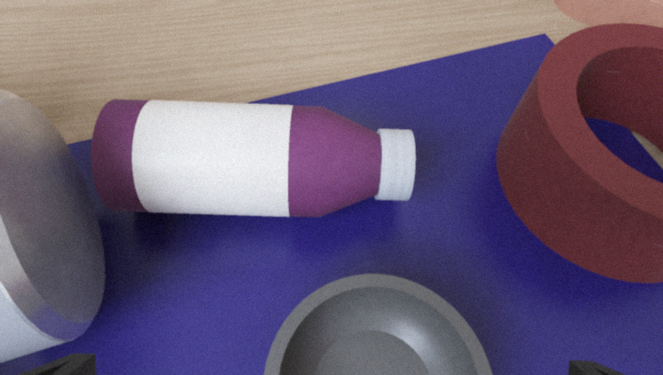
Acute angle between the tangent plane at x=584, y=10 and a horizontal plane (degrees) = 90
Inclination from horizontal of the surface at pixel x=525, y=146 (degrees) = 90
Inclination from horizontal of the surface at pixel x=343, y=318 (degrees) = 42
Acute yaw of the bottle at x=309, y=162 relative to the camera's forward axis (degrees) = 87
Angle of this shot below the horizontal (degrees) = 59
